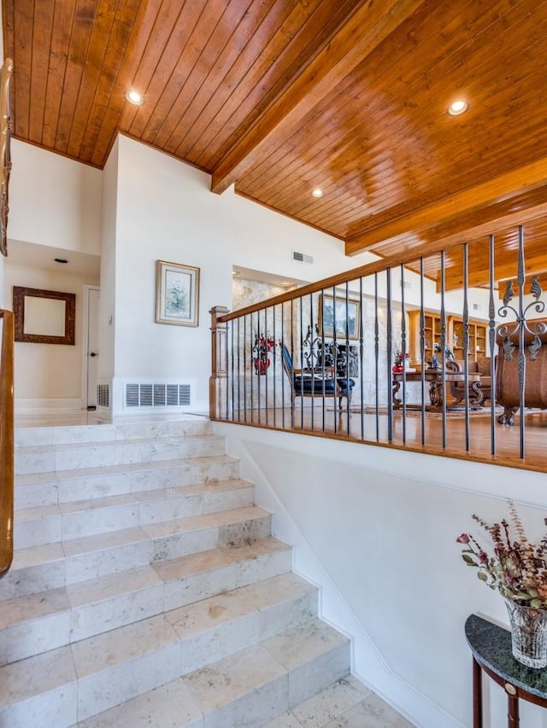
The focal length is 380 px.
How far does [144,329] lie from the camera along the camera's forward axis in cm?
445

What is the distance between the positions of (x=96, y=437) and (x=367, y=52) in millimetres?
3543

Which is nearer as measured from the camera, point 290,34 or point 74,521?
point 74,521

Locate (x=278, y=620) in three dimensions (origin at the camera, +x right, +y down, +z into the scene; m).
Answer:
(0.03, 1.39, 2.05)

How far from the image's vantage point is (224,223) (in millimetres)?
5121

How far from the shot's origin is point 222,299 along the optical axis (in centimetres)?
503

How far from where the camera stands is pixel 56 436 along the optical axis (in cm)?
278

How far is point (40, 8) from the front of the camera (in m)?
2.89

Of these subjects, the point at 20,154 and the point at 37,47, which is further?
the point at 20,154

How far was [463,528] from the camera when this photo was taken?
60.2 inches

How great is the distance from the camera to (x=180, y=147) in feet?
14.9

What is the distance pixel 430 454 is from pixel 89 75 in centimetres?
431

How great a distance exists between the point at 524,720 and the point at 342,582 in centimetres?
92

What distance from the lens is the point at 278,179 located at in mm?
5184

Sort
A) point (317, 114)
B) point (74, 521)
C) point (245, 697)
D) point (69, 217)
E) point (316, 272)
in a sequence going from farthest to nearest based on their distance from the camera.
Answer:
point (316, 272), point (69, 217), point (317, 114), point (74, 521), point (245, 697)

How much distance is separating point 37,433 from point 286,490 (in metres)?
1.84

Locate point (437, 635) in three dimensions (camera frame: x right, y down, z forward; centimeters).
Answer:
(70, 117, 162)

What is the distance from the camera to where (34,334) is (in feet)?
17.6

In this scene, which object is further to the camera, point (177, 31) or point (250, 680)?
point (177, 31)

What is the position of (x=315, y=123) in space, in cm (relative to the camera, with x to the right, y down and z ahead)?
(45, -256, 401)

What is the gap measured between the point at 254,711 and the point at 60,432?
213 cm

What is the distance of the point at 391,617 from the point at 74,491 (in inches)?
76.1

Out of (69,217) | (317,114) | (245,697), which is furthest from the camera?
(69,217)
